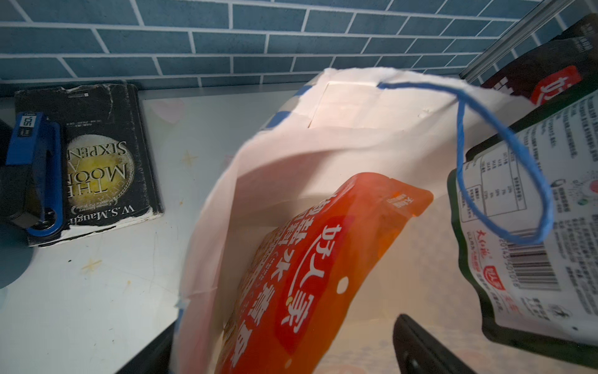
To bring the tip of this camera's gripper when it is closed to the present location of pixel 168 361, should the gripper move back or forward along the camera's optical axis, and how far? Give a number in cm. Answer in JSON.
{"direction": "back", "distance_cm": 2.1}

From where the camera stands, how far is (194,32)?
1.039 ft

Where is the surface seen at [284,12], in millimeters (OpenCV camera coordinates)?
(-12, -272, 324)

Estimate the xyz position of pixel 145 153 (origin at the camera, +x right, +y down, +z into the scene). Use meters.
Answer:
(-0.227, -0.069, 0.324)

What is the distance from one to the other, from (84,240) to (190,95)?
0.890ft

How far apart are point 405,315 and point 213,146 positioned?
1.203ft

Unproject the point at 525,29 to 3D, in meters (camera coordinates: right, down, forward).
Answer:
(0.560, -0.385, 0.504)

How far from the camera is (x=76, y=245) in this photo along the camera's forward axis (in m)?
0.29

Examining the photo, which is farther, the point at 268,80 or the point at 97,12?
the point at 268,80

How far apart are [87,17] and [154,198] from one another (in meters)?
0.23

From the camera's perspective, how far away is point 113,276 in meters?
0.29

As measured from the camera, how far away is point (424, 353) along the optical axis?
7.2 cm

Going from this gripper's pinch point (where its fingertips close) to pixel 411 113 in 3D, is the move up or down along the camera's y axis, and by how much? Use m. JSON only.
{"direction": "up", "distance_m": 0.100}

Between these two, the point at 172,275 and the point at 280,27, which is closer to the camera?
the point at 172,275

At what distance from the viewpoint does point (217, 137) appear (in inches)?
14.92

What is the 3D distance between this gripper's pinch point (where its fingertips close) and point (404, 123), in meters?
0.13

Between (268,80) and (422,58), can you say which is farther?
(422,58)

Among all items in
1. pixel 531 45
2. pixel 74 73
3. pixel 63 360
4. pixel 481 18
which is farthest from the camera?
pixel 531 45

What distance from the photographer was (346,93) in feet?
0.36

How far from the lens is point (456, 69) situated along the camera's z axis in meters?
0.59

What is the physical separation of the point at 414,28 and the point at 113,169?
0.59m

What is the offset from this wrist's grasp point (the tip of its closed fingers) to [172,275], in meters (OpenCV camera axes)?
(-0.175, 0.052, 0.211)

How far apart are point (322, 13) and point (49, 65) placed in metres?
0.41

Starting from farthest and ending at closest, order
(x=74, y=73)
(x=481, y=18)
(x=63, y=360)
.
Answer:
(x=481, y=18) → (x=74, y=73) → (x=63, y=360)

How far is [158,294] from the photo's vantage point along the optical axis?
29.6 cm

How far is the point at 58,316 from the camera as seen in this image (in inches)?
10.42

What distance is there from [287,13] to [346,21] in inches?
4.48
